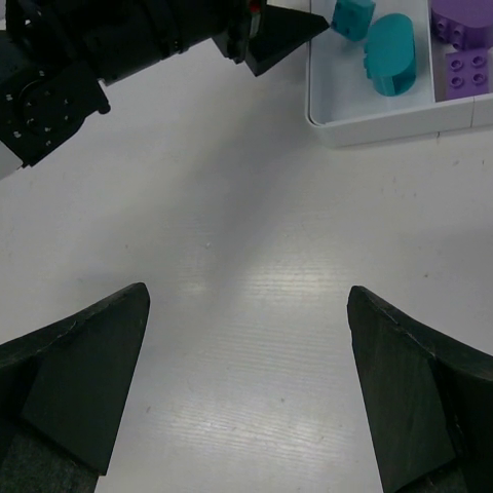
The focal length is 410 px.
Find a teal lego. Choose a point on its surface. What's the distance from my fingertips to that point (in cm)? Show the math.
Where the fingertips would meet: pixel (246, 294), depth: about 14.9 cm
Teal lego: pixel (390, 64), depth: about 34.3 cm
Forward = object depth - fingertip depth = 34.3 - 14.9 = 19.4 cm
Right of the fingertips: about 11.6 cm
Down from the fingertips: about -17.3 cm
Straight-line distance = sqrt(forward^2 + right^2 + down^2) = sqrt(19.4^2 + 11.6^2 + (-17.3)^2) = 28.5 cm
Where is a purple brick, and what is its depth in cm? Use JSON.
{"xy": [468, 67], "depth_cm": 33.0}
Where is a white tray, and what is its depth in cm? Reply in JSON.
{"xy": [415, 108], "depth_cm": 32.2}
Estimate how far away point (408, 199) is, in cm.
34.9
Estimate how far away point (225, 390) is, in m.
0.38
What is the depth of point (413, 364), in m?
0.09
